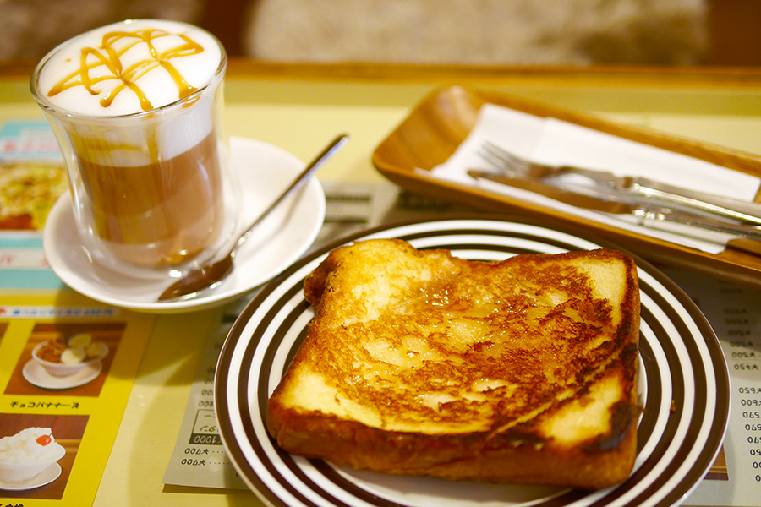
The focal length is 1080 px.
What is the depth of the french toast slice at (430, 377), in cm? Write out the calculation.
Edge pixels: (272, 393), (639, 414)
True size parallel to the image plane ≈ 14.2 cm
Size in the image = √((639 - 272)² + (414 - 393)²) = 368 px
Depth = focal length · true size / size in the image = 1080 · 14.2 / 368 = 41.7 cm
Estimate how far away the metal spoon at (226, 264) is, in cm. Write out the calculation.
Edge pixels: (163, 301), (349, 135)
True size parallel to the image plane ≈ 11.5 cm
Size in the image = √((349 - 163)² + (301 - 135)²) = 249 px
Depth = focal length · true size / size in the image = 1080 · 11.5 / 249 = 49.9 cm
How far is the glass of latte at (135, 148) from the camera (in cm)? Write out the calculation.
Edge pixels: (137, 19), (137, 277)
True size parallel to the image plane ≈ 11.2 cm
Size in the image = 277 - 19 = 258 px
Depth = focal length · true size / size in the image = 1080 · 11.2 / 258 = 46.9 cm
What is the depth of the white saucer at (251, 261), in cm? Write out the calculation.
Edge pixels: (58, 276), (323, 189)
True size parallel to the image plane ≈ 13.4 cm
Size in the image = √((323 - 58)² + (276 - 189)²) = 279 px
Depth = focal length · true size / size in the image = 1080 · 13.4 / 279 = 51.9 cm
